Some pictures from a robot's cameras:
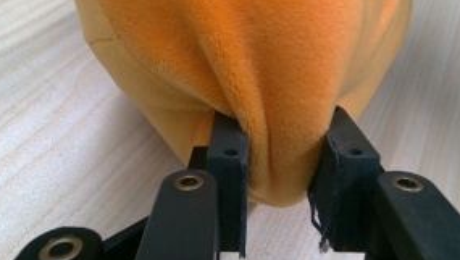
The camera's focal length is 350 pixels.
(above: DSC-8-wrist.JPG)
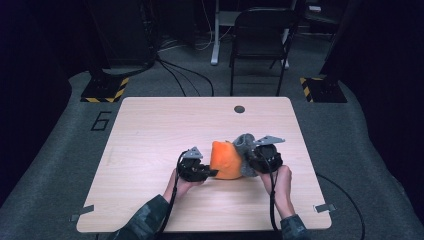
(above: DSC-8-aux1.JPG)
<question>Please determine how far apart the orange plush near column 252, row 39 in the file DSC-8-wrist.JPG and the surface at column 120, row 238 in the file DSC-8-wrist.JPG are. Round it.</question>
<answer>about 2 inches</answer>
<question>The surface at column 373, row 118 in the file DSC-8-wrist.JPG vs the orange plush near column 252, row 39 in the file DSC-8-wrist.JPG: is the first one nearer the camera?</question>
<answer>no</answer>
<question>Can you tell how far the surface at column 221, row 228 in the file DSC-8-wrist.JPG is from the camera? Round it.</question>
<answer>about 3 inches</answer>
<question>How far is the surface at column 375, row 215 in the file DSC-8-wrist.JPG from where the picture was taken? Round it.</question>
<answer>about 3 inches</answer>
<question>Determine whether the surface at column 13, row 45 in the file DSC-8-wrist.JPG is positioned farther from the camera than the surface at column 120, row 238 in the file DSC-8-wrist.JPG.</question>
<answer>yes</answer>
